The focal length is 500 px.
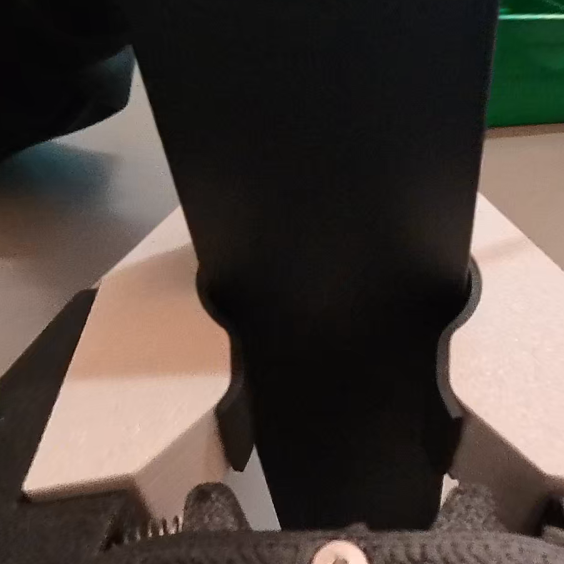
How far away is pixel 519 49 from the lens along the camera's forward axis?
0.365m

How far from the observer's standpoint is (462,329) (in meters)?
0.081

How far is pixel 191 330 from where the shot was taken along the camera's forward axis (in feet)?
0.282

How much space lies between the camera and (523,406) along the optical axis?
69 millimetres

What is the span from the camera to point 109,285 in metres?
0.096

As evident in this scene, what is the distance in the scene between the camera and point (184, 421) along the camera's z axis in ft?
0.238

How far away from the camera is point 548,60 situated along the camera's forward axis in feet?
1.239

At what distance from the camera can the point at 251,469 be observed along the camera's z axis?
213 millimetres
